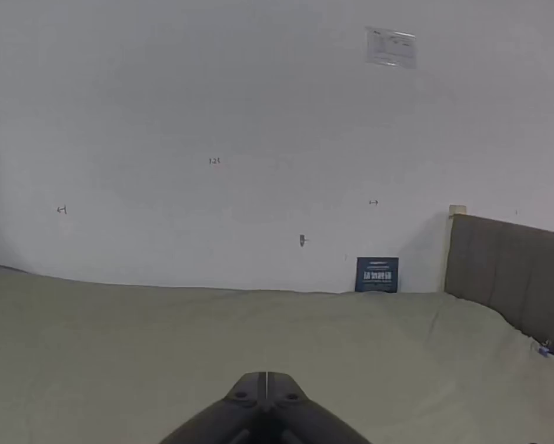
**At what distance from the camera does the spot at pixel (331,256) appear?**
Somewhere near 1.265 m.

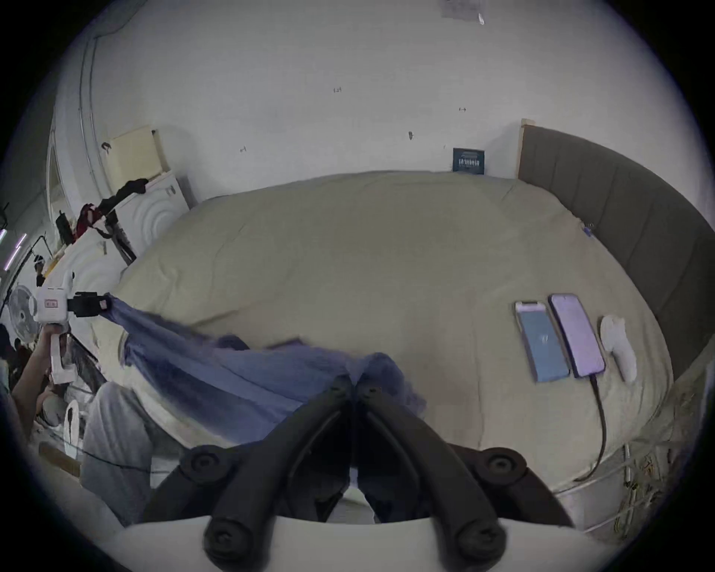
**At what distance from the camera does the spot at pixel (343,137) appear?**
Somewhere near 0.923 m.

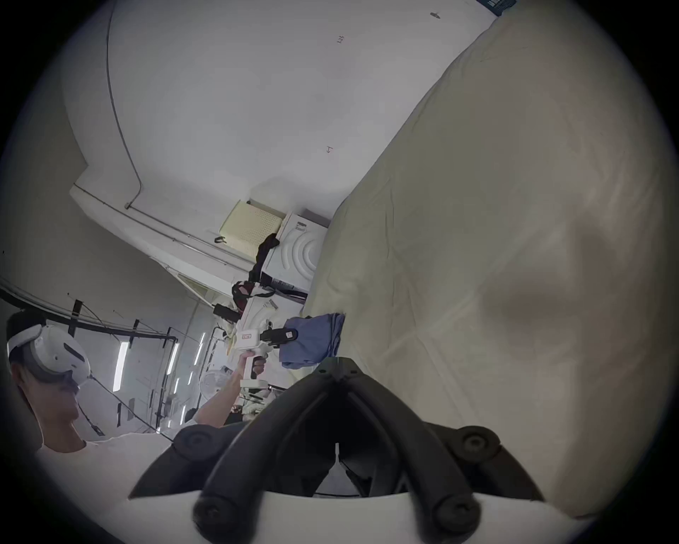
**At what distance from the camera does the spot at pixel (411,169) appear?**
Somewhere near 0.471 m.

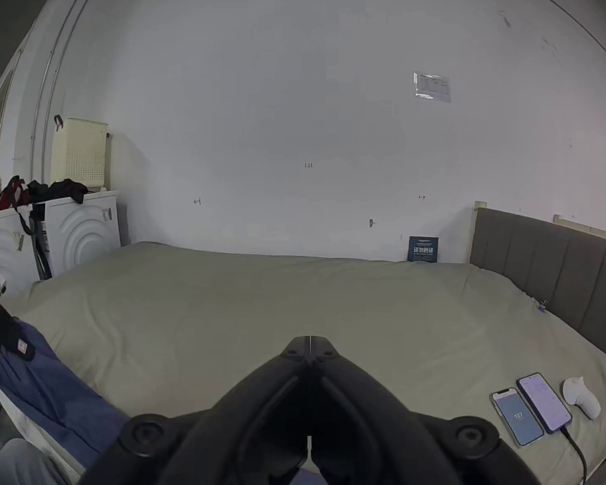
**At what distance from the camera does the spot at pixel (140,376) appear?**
Somewhere near 0.345 m.

